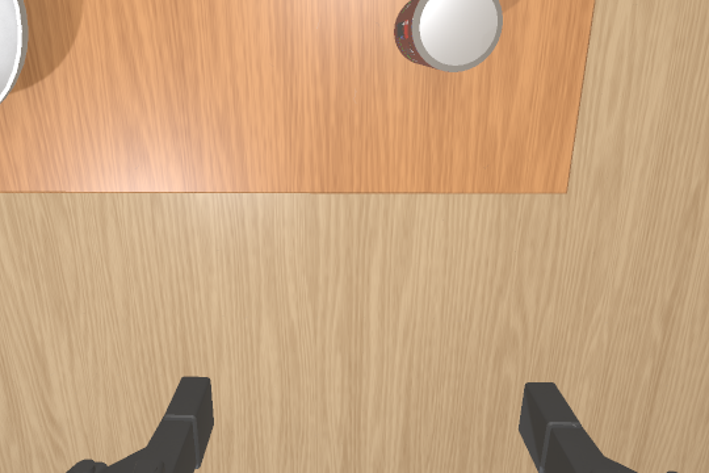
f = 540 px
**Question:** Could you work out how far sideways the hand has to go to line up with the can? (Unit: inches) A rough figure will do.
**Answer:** 2 inches to the right

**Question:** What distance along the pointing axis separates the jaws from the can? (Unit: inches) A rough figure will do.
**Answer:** roughly 8 inches

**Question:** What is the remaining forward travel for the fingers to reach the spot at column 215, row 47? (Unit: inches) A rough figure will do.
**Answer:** roughly 13 inches

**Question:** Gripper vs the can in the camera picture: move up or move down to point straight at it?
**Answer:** up

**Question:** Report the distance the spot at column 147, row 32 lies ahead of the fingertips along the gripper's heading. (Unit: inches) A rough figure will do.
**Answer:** roughly 13 inches

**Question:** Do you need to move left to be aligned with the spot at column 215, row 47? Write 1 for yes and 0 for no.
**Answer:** 1

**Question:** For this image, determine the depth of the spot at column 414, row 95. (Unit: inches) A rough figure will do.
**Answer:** roughly 18 inches

